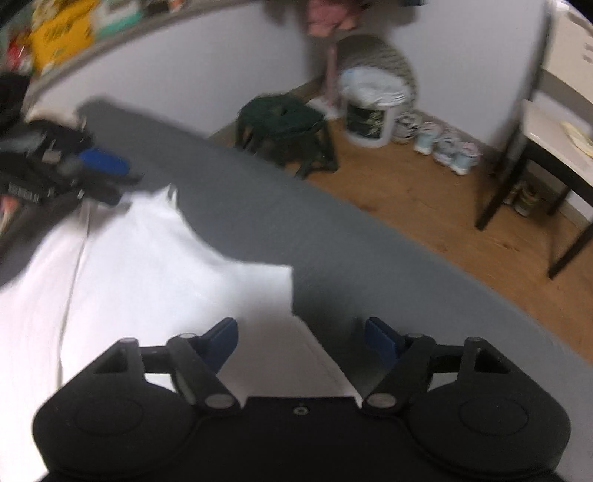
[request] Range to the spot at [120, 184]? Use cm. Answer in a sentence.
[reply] That's 21.4 cm.
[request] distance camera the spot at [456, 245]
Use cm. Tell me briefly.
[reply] Looks like 78.3 cm.
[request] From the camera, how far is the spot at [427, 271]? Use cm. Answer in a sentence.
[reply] That's 19.1 cm.
